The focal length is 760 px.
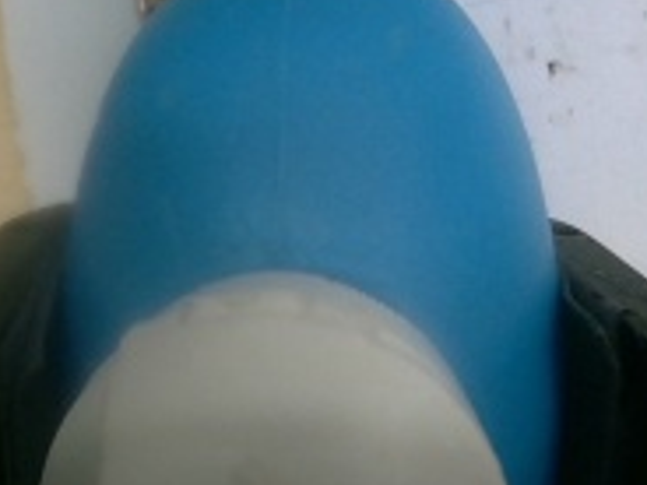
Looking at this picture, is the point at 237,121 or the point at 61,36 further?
the point at 61,36

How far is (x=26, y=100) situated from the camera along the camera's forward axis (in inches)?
17.08

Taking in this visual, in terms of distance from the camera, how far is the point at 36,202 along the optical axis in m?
0.442

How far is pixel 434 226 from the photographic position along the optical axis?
0.260 ft

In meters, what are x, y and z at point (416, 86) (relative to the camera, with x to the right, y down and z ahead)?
(0.010, -0.017, 0.084)

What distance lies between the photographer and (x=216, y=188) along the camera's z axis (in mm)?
75

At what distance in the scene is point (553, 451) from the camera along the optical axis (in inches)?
3.54

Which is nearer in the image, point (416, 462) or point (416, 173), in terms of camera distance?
point (416, 462)

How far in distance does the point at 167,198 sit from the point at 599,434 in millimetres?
51

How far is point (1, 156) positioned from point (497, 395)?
43.2 cm

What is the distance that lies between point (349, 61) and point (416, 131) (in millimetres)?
10

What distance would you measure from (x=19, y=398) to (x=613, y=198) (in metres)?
0.404

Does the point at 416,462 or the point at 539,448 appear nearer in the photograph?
the point at 416,462

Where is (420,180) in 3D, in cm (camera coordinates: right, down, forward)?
(1.0, -0.6, 8.0)

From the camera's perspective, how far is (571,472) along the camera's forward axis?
89mm

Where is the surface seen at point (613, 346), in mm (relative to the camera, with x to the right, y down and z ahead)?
(29, 10, 83)

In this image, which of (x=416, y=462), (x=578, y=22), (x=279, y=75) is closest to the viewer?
(x=416, y=462)

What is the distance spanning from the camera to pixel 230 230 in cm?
7.4

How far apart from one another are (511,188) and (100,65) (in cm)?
38.4

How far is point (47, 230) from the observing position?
0.297ft

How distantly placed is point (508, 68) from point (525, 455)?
363 mm

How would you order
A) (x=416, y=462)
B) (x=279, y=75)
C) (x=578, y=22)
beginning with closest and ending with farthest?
(x=416, y=462) < (x=279, y=75) < (x=578, y=22)

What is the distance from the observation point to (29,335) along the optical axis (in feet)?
0.244
